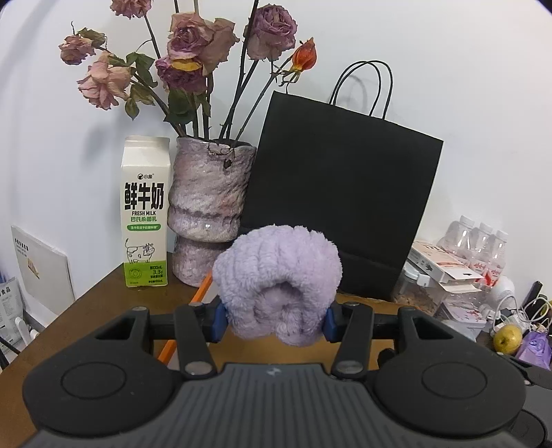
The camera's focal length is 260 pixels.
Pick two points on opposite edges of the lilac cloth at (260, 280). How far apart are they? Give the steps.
Actual size ≈ 6.0 cm
Endpoints: (212, 274), (336, 291)
Apparent size = √((336 - 212)² + (291 - 274)²) = 125 px
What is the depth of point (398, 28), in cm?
32.7
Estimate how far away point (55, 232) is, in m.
0.574
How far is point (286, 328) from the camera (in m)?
0.121
